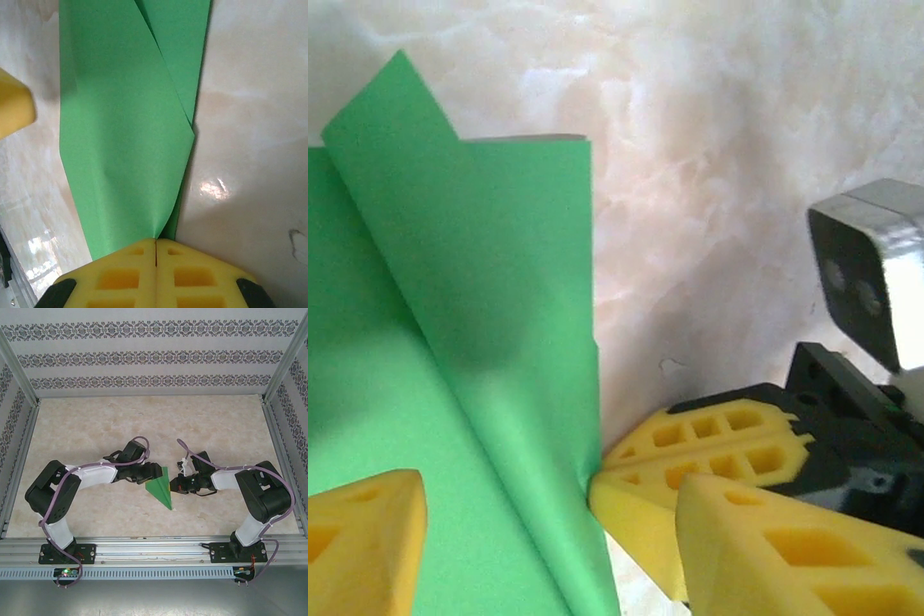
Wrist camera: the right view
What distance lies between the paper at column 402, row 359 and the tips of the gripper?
about 0.045 metres
